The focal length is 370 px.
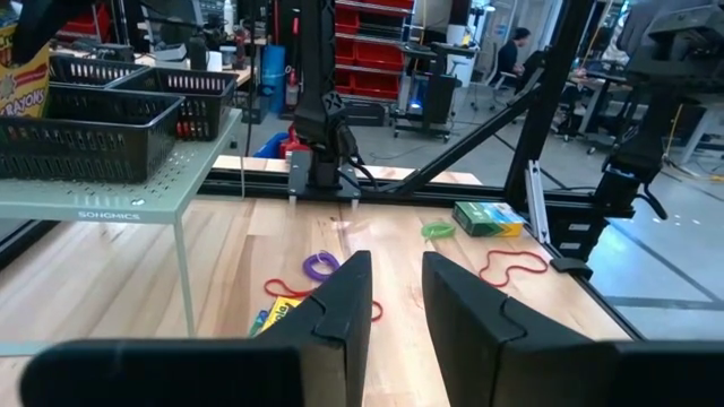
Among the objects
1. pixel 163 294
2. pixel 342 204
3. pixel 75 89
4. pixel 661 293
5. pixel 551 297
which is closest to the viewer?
pixel 75 89

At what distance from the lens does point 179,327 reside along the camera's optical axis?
36.5cm

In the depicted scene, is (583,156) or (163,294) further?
(583,156)

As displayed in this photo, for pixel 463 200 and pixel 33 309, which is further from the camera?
pixel 463 200

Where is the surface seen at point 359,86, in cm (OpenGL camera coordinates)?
(-6.1, 125.3, -380.9)

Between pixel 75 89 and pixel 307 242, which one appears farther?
pixel 307 242

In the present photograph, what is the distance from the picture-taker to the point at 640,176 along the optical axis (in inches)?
27.81

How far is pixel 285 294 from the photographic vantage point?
427 millimetres

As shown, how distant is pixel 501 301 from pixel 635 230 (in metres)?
3.265

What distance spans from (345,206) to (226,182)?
205mm

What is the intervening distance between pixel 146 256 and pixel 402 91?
3594 mm

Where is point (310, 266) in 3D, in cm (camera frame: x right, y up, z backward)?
(-7.0, -7.6, -47.0)

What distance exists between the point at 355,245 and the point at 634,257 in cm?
251.4

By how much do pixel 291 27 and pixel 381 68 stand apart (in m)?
0.949

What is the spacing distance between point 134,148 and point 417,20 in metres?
3.880

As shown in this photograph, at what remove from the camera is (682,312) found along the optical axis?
1874 mm

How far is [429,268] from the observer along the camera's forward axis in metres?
0.095

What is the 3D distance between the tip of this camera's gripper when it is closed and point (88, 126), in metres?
0.269

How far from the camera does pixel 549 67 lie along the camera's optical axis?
23.10 inches

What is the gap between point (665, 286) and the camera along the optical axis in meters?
2.069

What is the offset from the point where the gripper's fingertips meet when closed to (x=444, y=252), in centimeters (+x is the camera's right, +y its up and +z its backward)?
(10.8, -5.0, -44.1)

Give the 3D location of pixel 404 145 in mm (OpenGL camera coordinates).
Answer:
(358, 560, -3338)

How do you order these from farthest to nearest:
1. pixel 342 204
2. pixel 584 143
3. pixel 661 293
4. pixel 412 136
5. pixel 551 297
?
1. pixel 584 143
2. pixel 412 136
3. pixel 661 293
4. pixel 342 204
5. pixel 551 297

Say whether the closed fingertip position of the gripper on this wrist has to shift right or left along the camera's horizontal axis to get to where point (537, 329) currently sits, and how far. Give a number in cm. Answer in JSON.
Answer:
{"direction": "right", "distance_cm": 1.9}

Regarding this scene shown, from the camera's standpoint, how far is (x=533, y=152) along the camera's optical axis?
0.656 metres

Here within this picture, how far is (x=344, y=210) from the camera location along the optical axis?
2.044 feet

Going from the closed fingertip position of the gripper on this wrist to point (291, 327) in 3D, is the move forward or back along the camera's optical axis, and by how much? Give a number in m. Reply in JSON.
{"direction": "back", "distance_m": 0.046}
